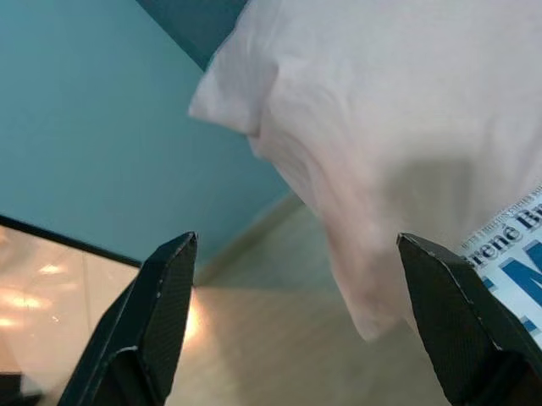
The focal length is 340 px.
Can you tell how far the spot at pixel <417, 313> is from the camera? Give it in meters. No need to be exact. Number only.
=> 0.10
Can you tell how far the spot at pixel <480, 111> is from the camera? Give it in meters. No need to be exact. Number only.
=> 0.18
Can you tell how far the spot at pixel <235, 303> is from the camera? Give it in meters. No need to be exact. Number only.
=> 0.91
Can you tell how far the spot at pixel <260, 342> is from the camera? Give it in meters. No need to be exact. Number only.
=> 0.85
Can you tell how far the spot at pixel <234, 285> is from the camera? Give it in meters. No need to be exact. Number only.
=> 0.93
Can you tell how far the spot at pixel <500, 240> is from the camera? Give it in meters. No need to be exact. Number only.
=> 0.19
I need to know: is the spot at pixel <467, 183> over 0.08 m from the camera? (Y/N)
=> Y
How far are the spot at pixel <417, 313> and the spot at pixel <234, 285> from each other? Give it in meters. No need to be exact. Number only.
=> 0.87
